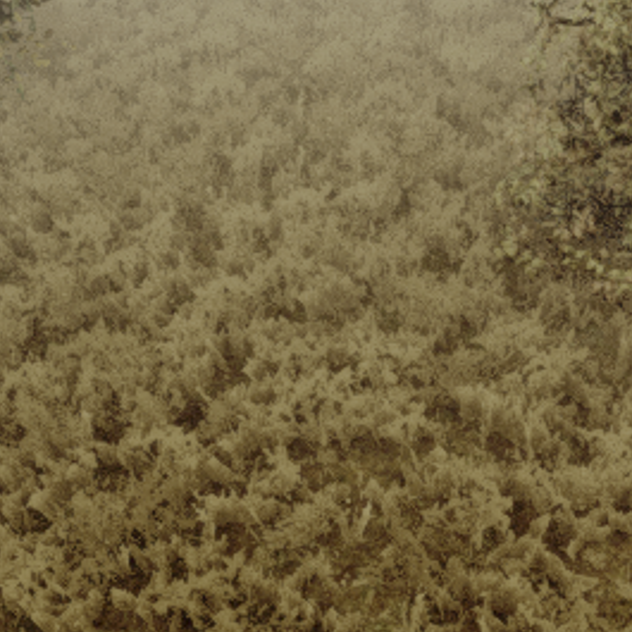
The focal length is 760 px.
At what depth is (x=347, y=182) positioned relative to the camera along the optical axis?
297 inches

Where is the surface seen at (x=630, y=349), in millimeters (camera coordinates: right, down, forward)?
(2241, 249, 5969)

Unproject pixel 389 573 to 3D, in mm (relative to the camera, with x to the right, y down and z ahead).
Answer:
(454, 1708, 5153)

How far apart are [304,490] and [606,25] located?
3.42 m

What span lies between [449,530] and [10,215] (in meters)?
5.29

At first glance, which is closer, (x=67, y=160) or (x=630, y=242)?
(x=630, y=242)

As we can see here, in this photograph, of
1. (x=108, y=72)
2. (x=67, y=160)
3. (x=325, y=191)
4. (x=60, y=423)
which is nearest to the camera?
(x=60, y=423)

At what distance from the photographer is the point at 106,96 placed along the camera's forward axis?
28.2 feet

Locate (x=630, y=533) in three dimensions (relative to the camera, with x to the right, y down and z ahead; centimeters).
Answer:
(198, 140, 524)

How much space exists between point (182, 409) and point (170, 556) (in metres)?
1.22

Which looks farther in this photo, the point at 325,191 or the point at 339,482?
the point at 325,191

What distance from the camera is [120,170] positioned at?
8.13m

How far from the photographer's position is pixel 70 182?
7655mm

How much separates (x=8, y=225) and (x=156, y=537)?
3983 mm

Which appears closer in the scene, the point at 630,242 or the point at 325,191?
the point at 630,242

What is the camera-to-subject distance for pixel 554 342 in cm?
591

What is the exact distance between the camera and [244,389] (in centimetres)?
597

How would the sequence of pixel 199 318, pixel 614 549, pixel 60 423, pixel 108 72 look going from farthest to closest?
pixel 108 72 > pixel 199 318 > pixel 60 423 > pixel 614 549

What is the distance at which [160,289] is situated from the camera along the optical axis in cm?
688

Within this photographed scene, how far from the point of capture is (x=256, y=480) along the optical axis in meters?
5.50

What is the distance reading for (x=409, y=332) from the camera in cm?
614

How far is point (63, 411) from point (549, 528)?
3677 millimetres

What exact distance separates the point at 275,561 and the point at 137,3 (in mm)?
8759
